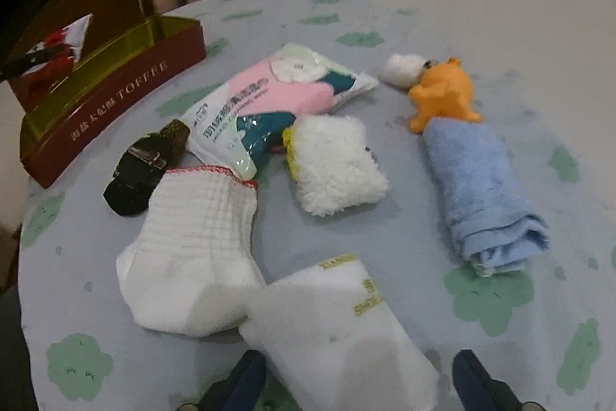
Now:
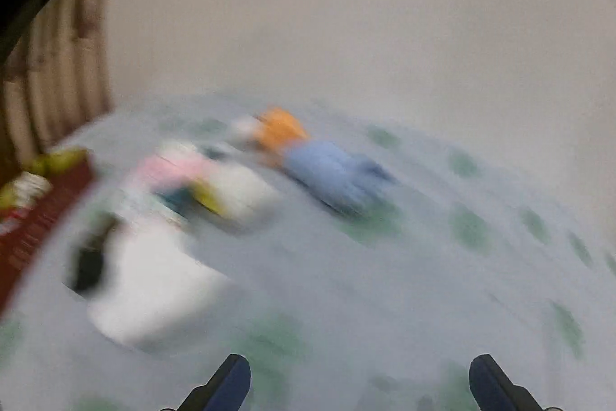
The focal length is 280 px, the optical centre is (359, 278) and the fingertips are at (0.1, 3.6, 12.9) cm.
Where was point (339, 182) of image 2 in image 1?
[478, 216]
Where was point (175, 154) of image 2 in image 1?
[291, 72]
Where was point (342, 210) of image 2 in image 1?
[461, 253]
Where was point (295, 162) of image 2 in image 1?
[438, 138]
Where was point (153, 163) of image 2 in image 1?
[256, 73]
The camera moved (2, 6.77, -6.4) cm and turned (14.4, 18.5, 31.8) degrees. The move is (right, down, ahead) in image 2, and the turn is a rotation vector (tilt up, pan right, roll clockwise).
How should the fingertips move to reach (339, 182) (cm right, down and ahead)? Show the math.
In image 1: (478, 216)
Lens distortion: small
Corrected for the turn = (478, 216) rotated by (-14.4, -18.5, -31.8) degrees = (356, 262)
Parallax in y = 262 - 182 = 80 px
Pixels from centre = 262 - 278 = -16 px
Depth = (focal length * move down - pixels from centre * move ahead) / parallax = (280 * 6.77 - (-16) * (-6.4)) / 80 = (1895.6 - 102.4) / 80 = 1793.2 / 80 = 22.4 cm
Right of the camera ~ -1.7 cm
Down from the camera ~ -8.0 cm
From the fingertips = (right, down, depth) - fingertips = (-1.7, -8.0, 22.4) - (0.1, 3.6, 12.9) = (-1.8, -11.6, 9.5) cm
Would closing now pinch that exact spot? no
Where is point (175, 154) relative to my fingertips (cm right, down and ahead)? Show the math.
In image 1: (291, 72)
Lens distortion: too large to triangulate
Estimated depth ~ 20.7 cm
Right of the camera ~ -17.9 cm
Down from the camera ~ -12.0 cm
From the fingertips = (right, down, depth) - fingertips = (-17.9, -12.0, 20.7) - (0.1, 3.6, 12.9) = (-18.0, -15.6, 7.8) cm
Would closing now pinch that exact spot? no
